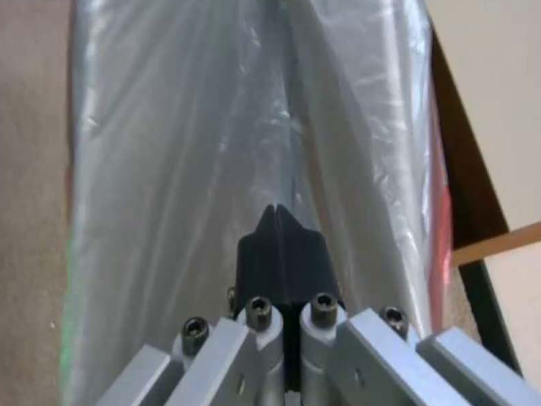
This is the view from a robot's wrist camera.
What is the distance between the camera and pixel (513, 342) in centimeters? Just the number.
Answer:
64.3
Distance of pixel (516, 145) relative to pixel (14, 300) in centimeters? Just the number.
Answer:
52.3
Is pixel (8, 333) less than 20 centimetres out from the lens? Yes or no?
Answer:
No.
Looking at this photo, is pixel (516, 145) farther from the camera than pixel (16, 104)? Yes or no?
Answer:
No.
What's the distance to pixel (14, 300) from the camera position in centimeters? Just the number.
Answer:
34.0
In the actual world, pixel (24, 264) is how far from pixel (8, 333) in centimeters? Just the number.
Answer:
5.6
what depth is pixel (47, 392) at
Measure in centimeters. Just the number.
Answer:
33.6
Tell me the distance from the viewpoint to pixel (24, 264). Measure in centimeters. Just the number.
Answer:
35.2
